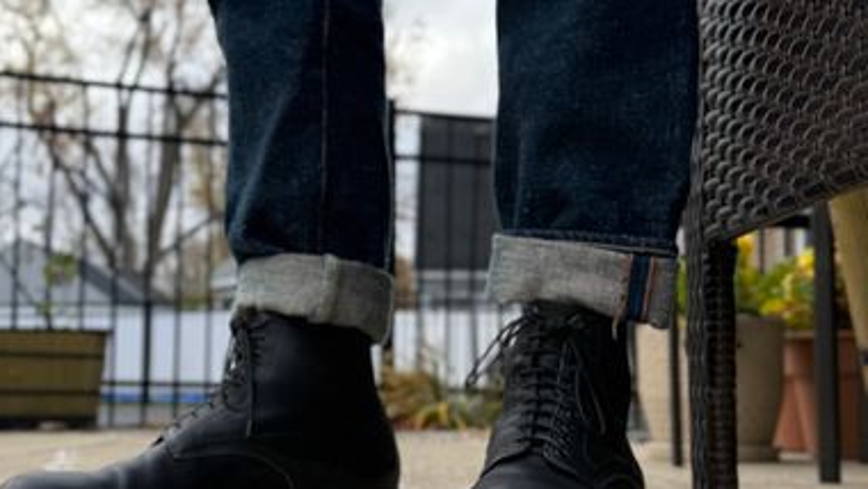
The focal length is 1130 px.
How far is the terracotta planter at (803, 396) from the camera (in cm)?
282.8
